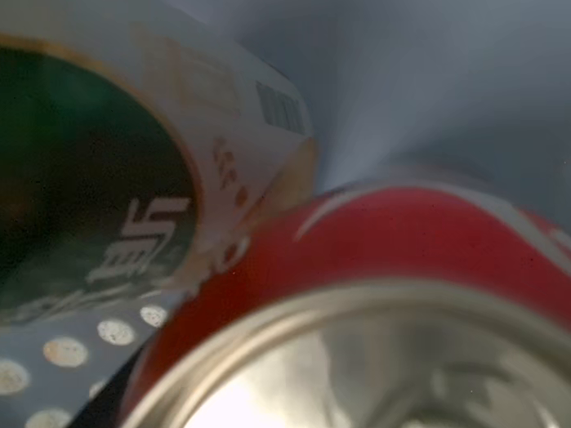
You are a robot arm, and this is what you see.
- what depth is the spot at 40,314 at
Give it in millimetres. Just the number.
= 108
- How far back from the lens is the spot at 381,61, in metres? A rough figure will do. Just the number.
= 0.16
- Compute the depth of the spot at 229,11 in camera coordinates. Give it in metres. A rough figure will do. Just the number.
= 0.18
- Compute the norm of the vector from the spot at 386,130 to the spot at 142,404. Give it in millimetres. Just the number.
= 110
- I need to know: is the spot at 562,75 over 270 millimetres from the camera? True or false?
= False.
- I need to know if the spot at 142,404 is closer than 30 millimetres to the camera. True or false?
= False.
